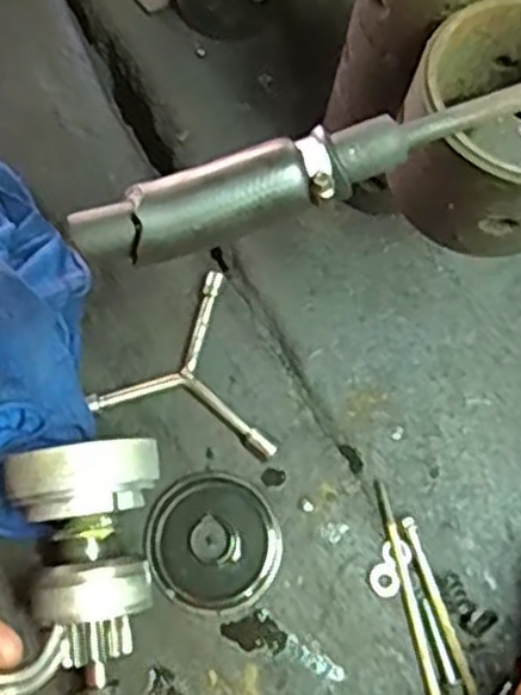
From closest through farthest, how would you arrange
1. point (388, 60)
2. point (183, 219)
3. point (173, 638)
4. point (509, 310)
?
point (183, 219), point (388, 60), point (173, 638), point (509, 310)

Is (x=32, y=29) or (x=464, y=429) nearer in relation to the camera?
(x=464, y=429)

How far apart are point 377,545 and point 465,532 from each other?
5.2cm

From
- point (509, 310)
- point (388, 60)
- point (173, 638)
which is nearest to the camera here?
point (388, 60)

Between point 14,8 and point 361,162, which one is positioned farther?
point 14,8

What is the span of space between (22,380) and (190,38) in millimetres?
280

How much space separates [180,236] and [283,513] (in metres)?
0.253

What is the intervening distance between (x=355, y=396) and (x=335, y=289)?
70 mm

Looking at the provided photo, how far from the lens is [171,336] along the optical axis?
1.789 feet

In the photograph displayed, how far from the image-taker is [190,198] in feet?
1.015

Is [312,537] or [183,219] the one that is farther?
[312,537]

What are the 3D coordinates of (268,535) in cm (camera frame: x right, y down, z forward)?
(0.4, 10.7, 51.5)

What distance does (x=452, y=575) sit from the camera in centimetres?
50.8

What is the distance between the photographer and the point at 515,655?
497 millimetres

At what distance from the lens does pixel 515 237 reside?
0.376 metres

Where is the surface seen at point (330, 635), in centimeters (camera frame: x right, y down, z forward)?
(3.8, 15.7, 50.3)

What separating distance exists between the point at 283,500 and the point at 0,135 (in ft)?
1.040

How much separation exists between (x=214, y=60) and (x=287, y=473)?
0.999 feet

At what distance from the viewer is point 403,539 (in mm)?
513

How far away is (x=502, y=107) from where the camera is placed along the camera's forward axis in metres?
0.324

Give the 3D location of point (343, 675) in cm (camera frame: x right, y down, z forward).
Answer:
(4.5, 17.6, 49.8)

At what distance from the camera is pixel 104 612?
0.450 metres

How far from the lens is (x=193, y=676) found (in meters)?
0.498
